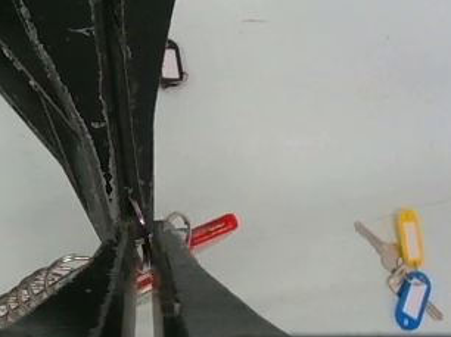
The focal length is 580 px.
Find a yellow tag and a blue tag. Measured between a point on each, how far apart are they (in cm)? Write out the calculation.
Yellow tag: at (408, 222), depth ≈ 47.3 cm
Blue tag: at (414, 292), depth ≈ 45.1 cm
Gap across the image ≈ 5.3 cm
Depth gap = 47.3 - 45.1 = 2.2 cm
Distance = √(gap across the image² + depth gap²) = √(5.3² + 2.2²) = 5.7 cm
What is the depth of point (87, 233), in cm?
40.8
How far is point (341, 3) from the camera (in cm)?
57.0
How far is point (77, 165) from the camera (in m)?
0.166
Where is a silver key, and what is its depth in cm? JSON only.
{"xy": [388, 252], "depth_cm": 46.8}
